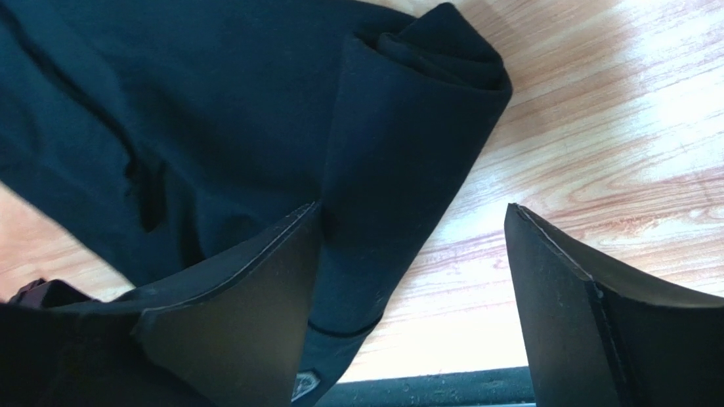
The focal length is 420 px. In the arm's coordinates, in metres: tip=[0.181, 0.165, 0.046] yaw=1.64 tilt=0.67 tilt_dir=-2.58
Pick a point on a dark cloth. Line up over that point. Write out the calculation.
Dark cloth: at (223, 96)
Spot straight below the gripper: (416, 213)
Error right in the image ≈ -0.103 m
Error up in the image ≈ 0.036 m
Image right, in the arm's axes = (cos(yaw), sin(yaw)) = (cos(1.64), sin(1.64)) = (-0.069, 0.998)
Image up, in the arm's axes = (-sin(yaw), cos(yaw)) = (-0.998, -0.069)
Move = error right × image right + error up × image up = -0.103 × (-0.069, 0.998) + 0.036 × (-0.998, -0.069) = (-0.029, -0.105) m
Goal = tip + move = (0.181, 0.165) + (-0.029, -0.105) = (0.152, 0.060) m
Length of the move = √((-0.029)² + (-0.105)²) = 0.109 m
Already lined up (within 0.02 m)? 0.109 ≥ 0.02, so no
